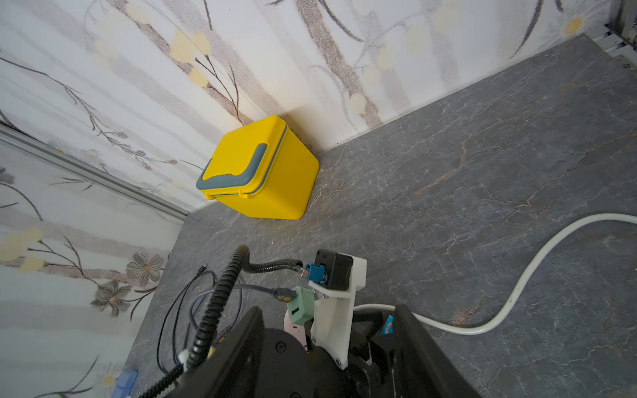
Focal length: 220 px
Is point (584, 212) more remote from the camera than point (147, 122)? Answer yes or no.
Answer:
No
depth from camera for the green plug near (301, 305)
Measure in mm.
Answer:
298
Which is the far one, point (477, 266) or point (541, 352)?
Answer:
point (477, 266)
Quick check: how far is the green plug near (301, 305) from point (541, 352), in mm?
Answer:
249
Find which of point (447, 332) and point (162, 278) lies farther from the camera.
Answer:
point (162, 278)
